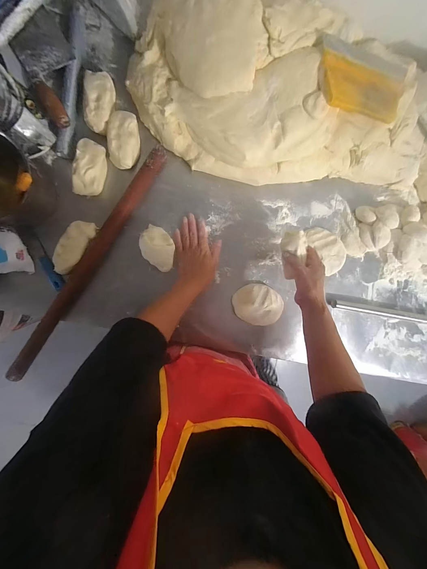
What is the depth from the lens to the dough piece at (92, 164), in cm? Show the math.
Opposite edges: (93, 140), (86, 196)
Physical size across the view ≈ 11.7 cm
Apparent size = √((93 − 86)² + (196 − 140)²) = 56 px
Focal length ≈ 230 px
Distance from the camera = focal length × physical size ÷ apparent size = 230 × 11.7 ÷ 56 = 48.1 cm
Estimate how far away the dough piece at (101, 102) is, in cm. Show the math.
Opposite edges: (100, 71), (98, 134)
Physical size across the view ≈ 12.5 cm
Apparent size = √((100 − 98)² + (134 − 71)²) = 63 px
Distance from the camera = focal length × physical size ÷ apparent size = 230 × 12.5 ÷ 63 = 45.6 cm
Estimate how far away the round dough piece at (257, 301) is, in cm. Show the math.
Opposite edges: (231, 304), (283, 304)
Physical size across the view ≈ 12.6 cm
Apparent size = 283 − 231 = 52 px
Distance from the camera = focal length × physical size ÷ apparent size = 230 × 12.6 ÷ 52 = 55.7 cm
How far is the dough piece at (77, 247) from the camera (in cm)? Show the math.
Opposite edges: (88, 222), (56, 272)
Physical size across the view ≈ 12.4 cm
Apparent size = √((88 − 56)² + (272 − 222)²) = 59 px
Distance from the camera = focal length × physical size ÷ apparent size = 230 × 12.4 ÷ 59 = 48.3 cm
